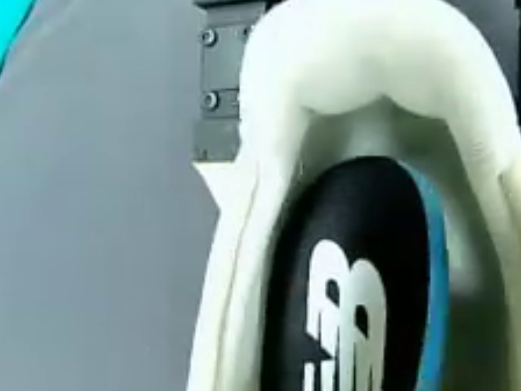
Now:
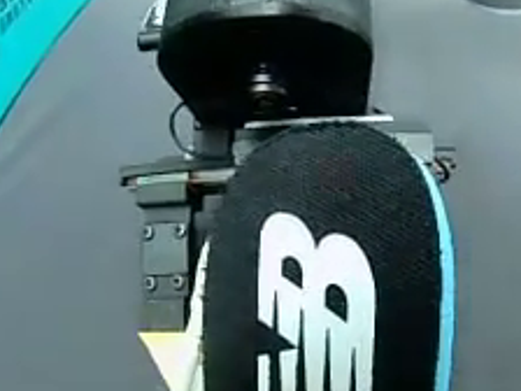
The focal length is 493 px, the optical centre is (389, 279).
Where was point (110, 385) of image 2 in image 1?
[168, 232]
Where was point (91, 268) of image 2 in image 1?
[155, 95]
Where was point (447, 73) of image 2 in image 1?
out of view
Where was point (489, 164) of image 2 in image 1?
out of view
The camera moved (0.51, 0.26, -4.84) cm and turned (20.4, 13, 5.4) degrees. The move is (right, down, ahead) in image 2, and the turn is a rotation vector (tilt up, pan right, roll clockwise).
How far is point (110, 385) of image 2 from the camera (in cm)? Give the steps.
Same point in image 1: (168, 232)
Lens distortion: too large to triangulate
Estimated depth ≈ 20.3 cm
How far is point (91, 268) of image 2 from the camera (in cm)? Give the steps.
Same point in image 1: (155, 95)
Lens distortion: too large to triangulate
Estimated depth ≈ 23.2 cm
